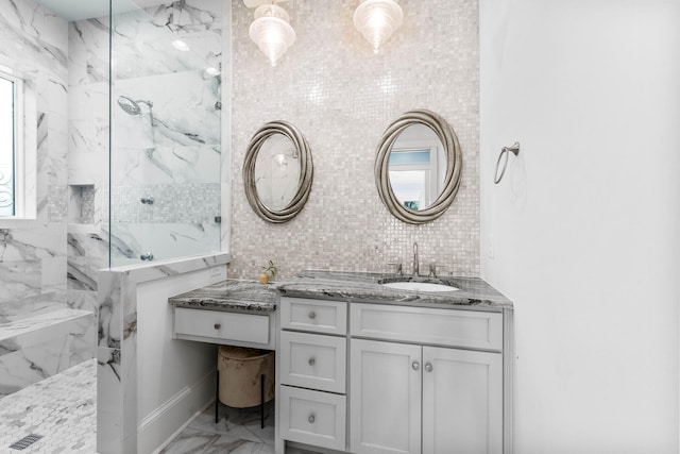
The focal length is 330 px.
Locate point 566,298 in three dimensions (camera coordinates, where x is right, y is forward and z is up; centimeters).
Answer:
(61, 89, -19)

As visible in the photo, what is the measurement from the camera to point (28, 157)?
2609mm

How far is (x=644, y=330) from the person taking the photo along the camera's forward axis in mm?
579

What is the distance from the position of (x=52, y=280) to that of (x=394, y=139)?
117 inches

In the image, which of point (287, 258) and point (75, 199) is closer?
point (287, 258)

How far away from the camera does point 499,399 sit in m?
1.43

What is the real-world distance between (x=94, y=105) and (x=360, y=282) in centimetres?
282

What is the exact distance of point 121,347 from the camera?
1533mm

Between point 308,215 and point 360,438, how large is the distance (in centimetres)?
135

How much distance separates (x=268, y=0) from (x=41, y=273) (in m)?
2.74

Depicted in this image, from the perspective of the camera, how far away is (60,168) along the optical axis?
2.78 m

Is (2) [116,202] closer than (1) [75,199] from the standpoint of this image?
Yes

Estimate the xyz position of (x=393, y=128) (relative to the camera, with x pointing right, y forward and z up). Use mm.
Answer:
(347, 2113, 639)

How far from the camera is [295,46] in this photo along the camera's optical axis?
7.59 ft

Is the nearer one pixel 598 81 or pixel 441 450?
pixel 598 81

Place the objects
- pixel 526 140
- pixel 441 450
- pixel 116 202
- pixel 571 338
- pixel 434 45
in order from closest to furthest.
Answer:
pixel 571 338 < pixel 526 140 < pixel 441 450 < pixel 116 202 < pixel 434 45

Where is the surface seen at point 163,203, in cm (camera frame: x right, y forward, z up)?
(-111, 206, 15)

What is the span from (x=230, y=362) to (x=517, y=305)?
5.10 feet

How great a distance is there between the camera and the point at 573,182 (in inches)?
33.5

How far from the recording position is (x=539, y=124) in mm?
1089

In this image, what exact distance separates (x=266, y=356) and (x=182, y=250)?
85 cm

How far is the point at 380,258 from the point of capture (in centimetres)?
217

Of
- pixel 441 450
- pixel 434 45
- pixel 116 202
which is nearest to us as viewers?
pixel 441 450
